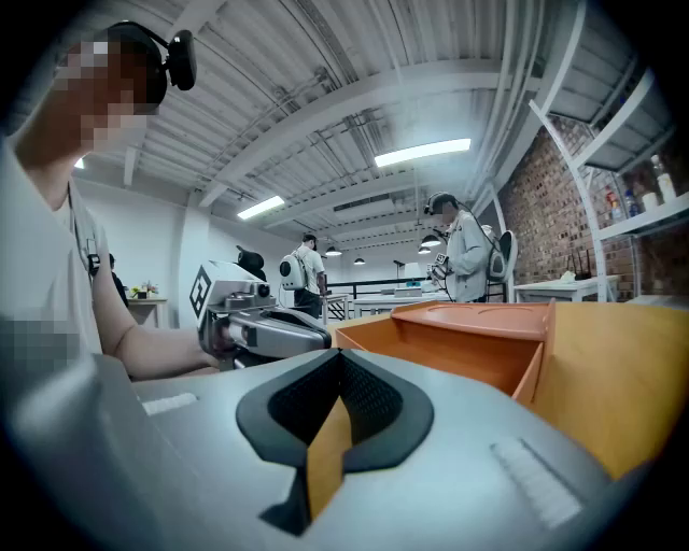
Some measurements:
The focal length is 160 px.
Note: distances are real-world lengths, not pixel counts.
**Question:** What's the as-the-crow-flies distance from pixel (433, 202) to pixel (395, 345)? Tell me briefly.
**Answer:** Roughly 1.221 m in a straight line.

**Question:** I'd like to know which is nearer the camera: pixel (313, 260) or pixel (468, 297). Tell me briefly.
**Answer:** Pixel (468, 297), by the look of it.

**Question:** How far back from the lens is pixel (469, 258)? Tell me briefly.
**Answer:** 0.908 m.

